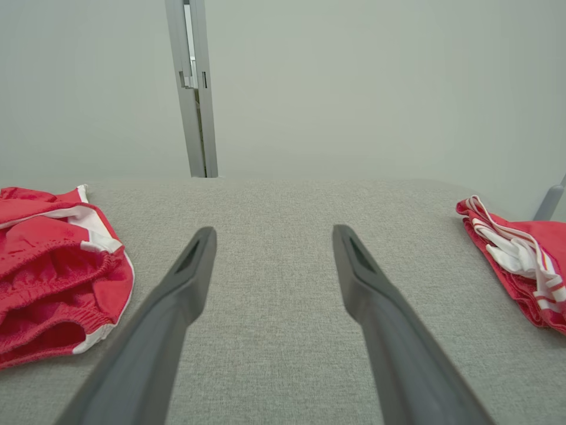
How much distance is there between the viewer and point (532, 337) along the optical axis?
24.0 centimetres

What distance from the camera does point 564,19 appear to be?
63.2 centimetres

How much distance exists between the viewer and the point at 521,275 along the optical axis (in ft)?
0.92

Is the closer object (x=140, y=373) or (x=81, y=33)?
(x=140, y=373)

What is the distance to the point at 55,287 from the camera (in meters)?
0.20

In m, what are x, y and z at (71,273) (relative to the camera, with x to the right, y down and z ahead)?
(-0.173, 0.050, 0.224)

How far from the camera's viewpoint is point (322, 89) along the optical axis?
691 mm

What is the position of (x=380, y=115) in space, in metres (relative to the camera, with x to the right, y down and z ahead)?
(0.238, -0.237, 0.727)

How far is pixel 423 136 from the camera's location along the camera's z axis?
2.489 feet

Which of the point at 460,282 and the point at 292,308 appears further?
the point at 460,282

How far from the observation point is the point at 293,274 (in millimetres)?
277

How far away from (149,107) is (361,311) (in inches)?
29.87

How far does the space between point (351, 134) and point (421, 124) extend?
17.1 centimetres

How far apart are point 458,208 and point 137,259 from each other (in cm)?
38.3

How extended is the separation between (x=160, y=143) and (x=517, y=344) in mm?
767

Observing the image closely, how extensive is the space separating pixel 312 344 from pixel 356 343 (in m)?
0.03

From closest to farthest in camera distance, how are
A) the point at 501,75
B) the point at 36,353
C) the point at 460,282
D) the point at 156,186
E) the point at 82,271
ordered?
the point at 36,353
the point at 82,271
the point at 460,282
the point at 156,186
the point at 501,75

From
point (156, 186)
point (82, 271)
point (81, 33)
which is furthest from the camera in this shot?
point (81, 33)

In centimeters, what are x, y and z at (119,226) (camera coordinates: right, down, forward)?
(-18.9, 1.6, 32.4)

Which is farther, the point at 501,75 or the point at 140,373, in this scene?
the point at 501,75

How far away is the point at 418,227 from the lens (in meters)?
0.36

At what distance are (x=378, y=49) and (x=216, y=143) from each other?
1.431 ft

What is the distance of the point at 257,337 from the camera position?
0.722ft
